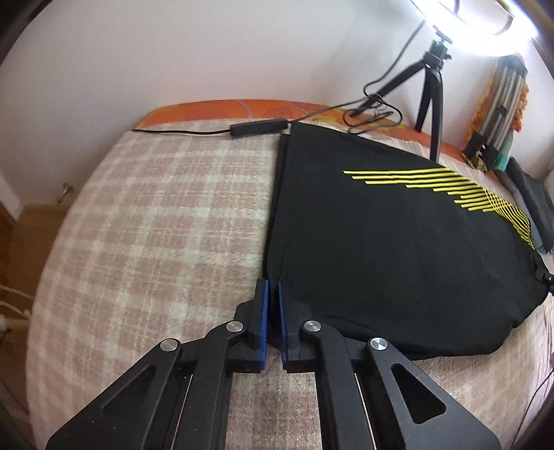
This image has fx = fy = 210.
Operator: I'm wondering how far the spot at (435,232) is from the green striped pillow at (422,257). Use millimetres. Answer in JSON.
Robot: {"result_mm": null}
Operator: Point to the black pants, then give the depth in millimetres. Answer in JSON.
Robot: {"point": [398, 242], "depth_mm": 152}
Operator: Along the optical axis, what's the offset from the spot at (338,199) to the inline box at (260,127)? Use millimetres. Answer in JSON.
Robot: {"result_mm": 57}
